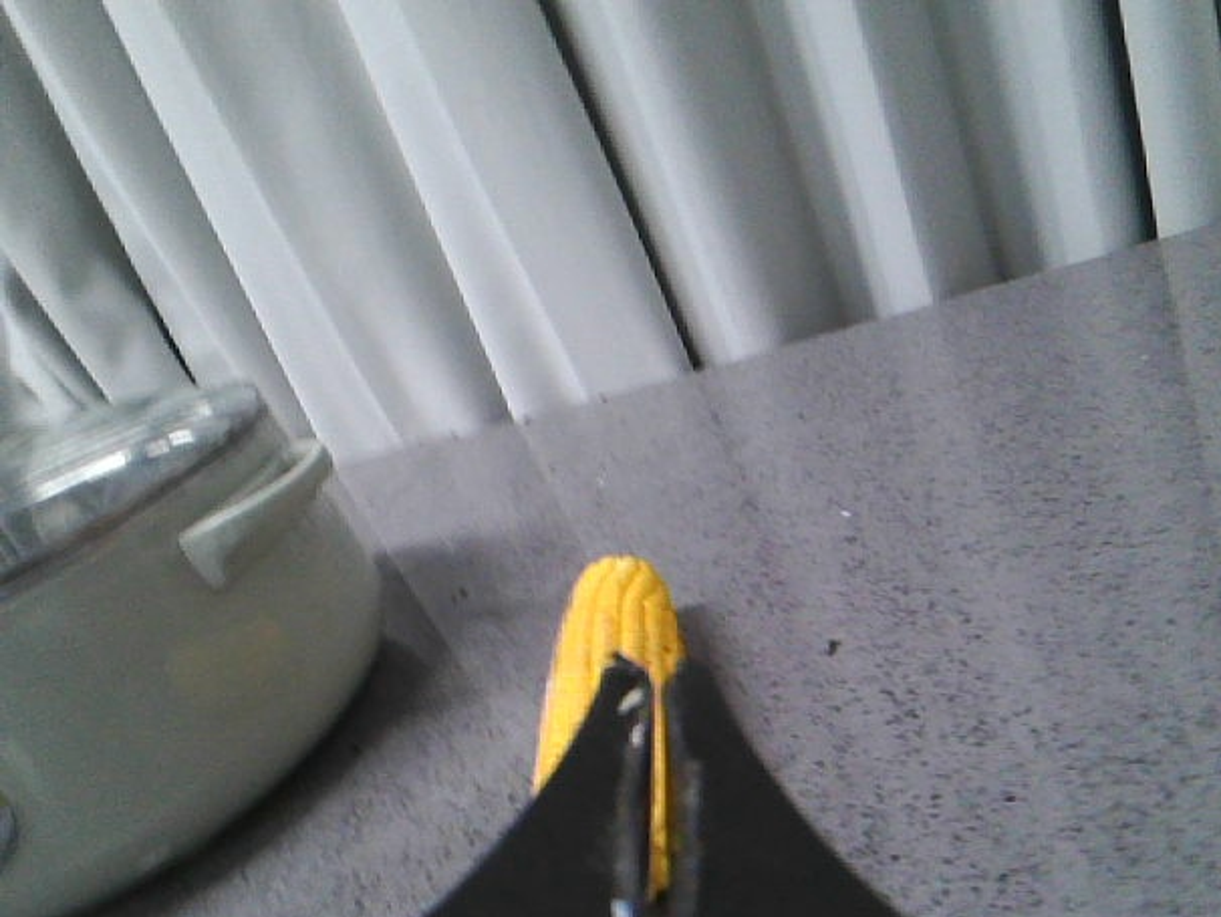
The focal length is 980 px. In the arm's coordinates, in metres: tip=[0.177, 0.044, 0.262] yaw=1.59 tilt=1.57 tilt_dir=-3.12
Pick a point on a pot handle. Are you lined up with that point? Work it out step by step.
Pot handle: pixel (244, 529)
Going straight down, the gripper lands: below the image
Offset right in the image ≈ -0.166 m
Offset up in the image ≈ 0.237 m
Image right, in the arm's axes = (cos(yaw), sin(yaw)) = (cos(1.59), sin(1.59)) = (-0.019, 1.000)
Image up, in the arm's axes = (-sin(yaw), cos(yaw)) = (-1.000, -0.019)
Move = offset right × image right + offset up × image up = -0.166 × (-0.019, 1.000) + 0.237 × (-1.000, -0.019) = (-0.234, -0.171) m
Goal = tip + move = (0.177, 0.044) + (-0.234, -0.171) = (-0.057, -0.127) m
Distance to move = √((-0.234)² + (-0.171)²) = 0.290 m
Lined up (within 0.02 m)? 0.290 ≥ 0.02, so no
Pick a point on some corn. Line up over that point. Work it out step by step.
Corn: pixel (619, 613)
Going straight down, the gripper lands: below the image
Offset right in the image ≈ -0.050 m
Offset up in the image ≈ 0.214 m
Image right, in the arm's axes = (cos(yaw), sin(yaw)) = (cos(1.59), sin(1.59)) = (-0.019, 1.000)
Image up, in the arm's axes = (-sin(yaw), cos(yaw)) = (-1.000, -0.019)
Move = offset right × image right + offset up × image up = -0.050 × (-0.019, 1.000) + 0.214 × (-1.000, -0.019) = (-0.213, -0.054) m
Goal = tip + move = (0.177, 0.044) + (-0.213, -0.054) = (-0.036, -0.010) m
Distance to move = √((-0.213)² + (-0.054)²) = 0.220 m
Lined up before moving (within 0.02 m)? 0.220 ≥ 0.02, so no
